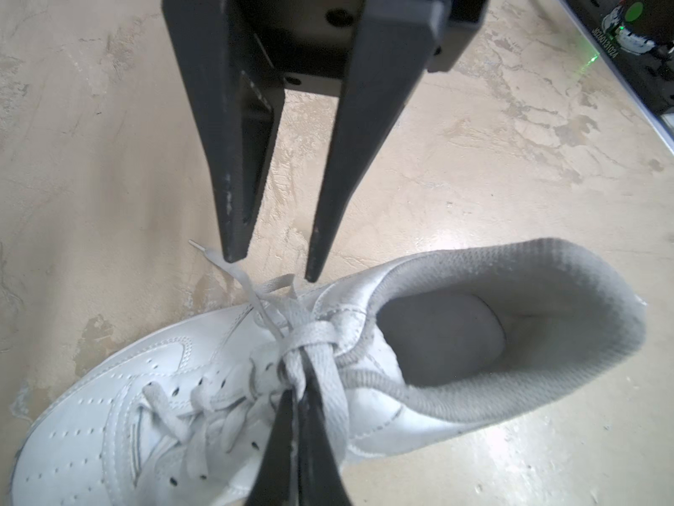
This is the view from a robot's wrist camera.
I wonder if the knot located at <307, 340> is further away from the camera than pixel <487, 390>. No
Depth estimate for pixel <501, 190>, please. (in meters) 0.271
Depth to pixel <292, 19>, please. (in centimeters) 8.0
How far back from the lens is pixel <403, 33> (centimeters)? 6.7
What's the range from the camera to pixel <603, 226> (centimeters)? 27.0
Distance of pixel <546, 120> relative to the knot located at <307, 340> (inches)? 13.3
